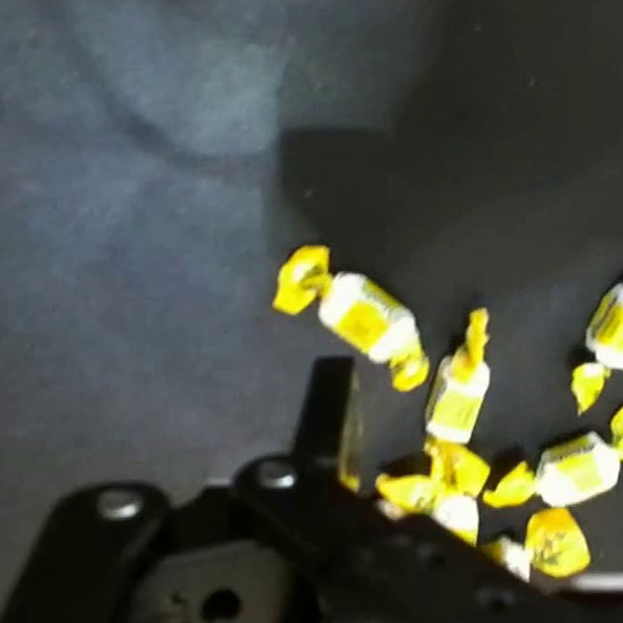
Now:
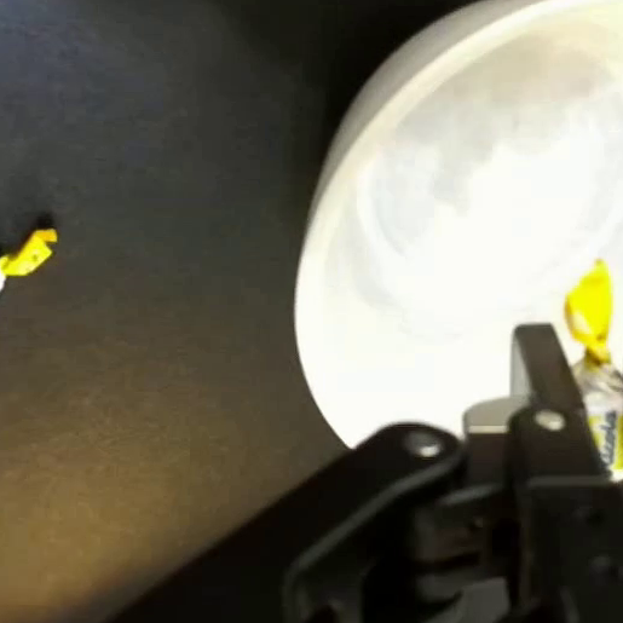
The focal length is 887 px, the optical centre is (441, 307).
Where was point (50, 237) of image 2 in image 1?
out of view
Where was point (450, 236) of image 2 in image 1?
out of view
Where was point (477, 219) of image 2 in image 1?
out of view
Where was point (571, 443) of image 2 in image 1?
on the gripper
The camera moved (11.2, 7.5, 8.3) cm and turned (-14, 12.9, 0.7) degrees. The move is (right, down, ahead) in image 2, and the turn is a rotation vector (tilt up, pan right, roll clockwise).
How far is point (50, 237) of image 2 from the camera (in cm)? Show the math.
In image 1: out of view, so can't triangulate
Depth ≈ 26.5 cm
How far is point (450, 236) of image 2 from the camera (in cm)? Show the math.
In image 1: out of view, so can't triangulate
Depth ≈ 29.8 cm
